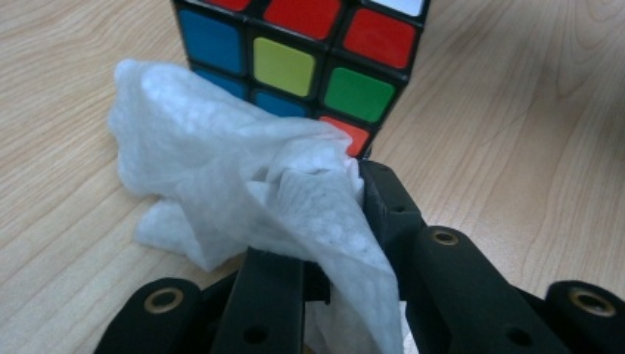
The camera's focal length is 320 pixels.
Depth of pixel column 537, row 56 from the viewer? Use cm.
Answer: 16.2
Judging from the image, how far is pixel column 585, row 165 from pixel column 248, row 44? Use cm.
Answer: 15.1
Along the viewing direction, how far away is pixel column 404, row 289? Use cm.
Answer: 7.2
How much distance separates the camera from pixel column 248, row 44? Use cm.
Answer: 6.8
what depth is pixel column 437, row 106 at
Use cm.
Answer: 13.9
